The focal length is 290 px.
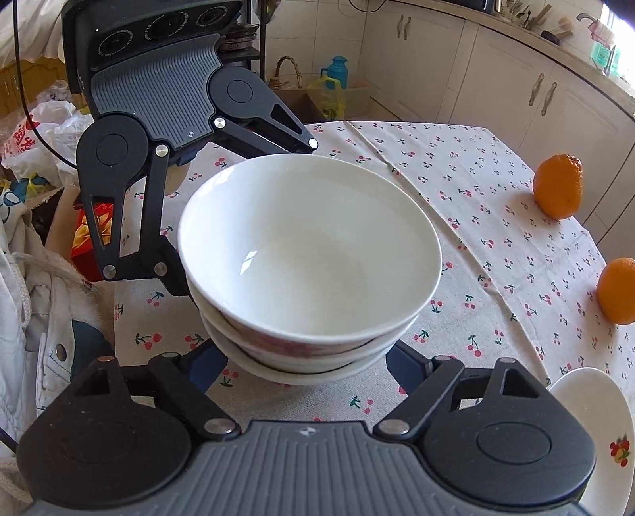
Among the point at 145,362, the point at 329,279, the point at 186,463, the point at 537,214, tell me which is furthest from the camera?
the point at 537,214

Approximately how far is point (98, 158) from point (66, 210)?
571 millimetres

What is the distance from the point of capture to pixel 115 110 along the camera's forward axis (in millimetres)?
115

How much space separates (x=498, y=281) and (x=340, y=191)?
18.5cm

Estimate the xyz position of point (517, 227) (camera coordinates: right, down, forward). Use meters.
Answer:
(0.246, -0.053, 0.280)

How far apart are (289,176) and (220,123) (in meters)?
0.06

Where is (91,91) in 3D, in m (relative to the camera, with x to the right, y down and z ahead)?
(-0.113, -0.094, 0.100)

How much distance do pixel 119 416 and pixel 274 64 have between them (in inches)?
72.96

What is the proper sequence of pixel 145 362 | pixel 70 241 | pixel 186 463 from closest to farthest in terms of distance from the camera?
pixel 186 463 → pixel 145 362 → pixel 70 241

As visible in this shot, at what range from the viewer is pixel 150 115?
0.13 m

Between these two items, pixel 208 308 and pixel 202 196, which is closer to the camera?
pixel 208 308

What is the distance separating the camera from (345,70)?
1377mm

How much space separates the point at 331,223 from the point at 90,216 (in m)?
0.12

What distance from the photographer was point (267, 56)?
1.36m

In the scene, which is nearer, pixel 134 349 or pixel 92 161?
pixel 92 161

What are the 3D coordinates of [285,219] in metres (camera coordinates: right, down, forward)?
(-0.011, -0.027, 0.148)

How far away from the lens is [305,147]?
0.19 metres

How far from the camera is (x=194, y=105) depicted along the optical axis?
0.14 m

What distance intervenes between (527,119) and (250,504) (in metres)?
1.22

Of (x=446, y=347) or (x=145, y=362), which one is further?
(x=446, y=347)

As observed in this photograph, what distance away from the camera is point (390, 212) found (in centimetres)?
13.7

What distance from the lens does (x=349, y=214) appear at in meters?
0.15

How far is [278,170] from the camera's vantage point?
0.14 metres
